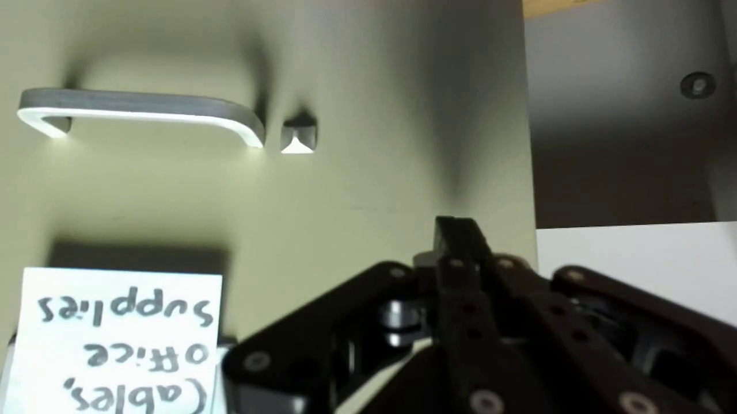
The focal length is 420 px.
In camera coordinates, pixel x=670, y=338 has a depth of 0.099 m.
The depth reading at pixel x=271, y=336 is 0.093 m.
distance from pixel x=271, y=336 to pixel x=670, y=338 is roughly 0.092 m
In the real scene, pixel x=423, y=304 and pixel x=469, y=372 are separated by 0.048 m, point to point.
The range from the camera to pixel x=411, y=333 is 0.125 m.
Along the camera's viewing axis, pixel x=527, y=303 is 0.100 m out.
